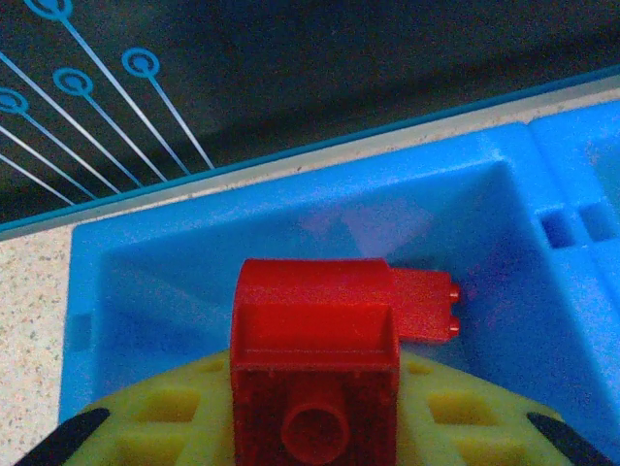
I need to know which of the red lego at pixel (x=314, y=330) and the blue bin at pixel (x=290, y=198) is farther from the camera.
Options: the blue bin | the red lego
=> the blue bin
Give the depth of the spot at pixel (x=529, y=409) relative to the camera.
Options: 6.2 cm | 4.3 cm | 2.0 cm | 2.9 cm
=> 6.2 cm
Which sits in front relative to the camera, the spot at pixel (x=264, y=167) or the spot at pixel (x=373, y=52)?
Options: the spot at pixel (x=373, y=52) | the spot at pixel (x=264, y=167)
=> the spot at pixel (x=373, y=52)
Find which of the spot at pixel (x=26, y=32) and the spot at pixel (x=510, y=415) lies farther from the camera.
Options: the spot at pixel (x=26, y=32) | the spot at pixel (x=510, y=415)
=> the spot at pixel (x=26, y=32)
